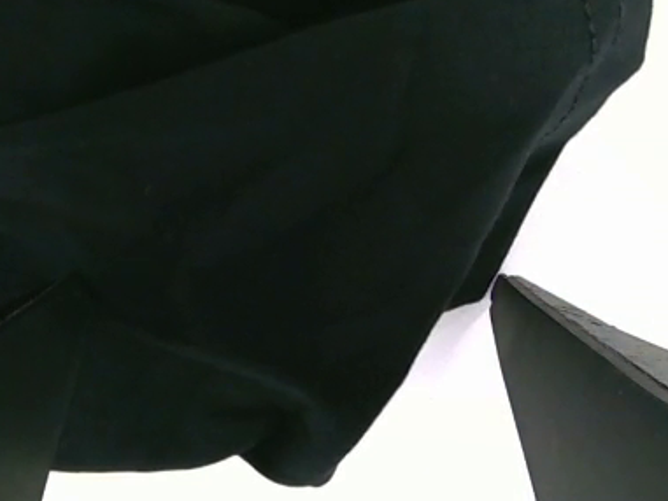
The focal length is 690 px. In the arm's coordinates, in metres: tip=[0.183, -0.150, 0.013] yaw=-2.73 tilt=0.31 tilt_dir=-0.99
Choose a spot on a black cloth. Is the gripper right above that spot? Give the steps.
Black cloth: at (251, 70)
Spot straight below the gripper: (284, 291)
Offset right in the image ≈ -0.003 m
Offset up in the image ≈ 0.059 m
Image right, in the arm's axes = (cos(yaw), sin(yaw)) = (cos(-2.73), sin(-2.73)) = (-0.916, -0.400)
Image up, in the arm's axes = (-sin(yaw), cos(yaw)) = (0.400, -0.916)
Move = offset right × image right + offset up × image up = -0.003 × (-0.916, -0.400) + 0.059 × (0.400, -0.916) = (0.026, -0.053) m
Target = tip + move = (0.183, -0.150) + (0.026, -0.053) = (0.209, -0.203) m
Distance to move = √(0.026² + (-0.053)²) = 0.059 m
Lined up (within 0.02 m)? 0.059 ≥ 0.02, so no
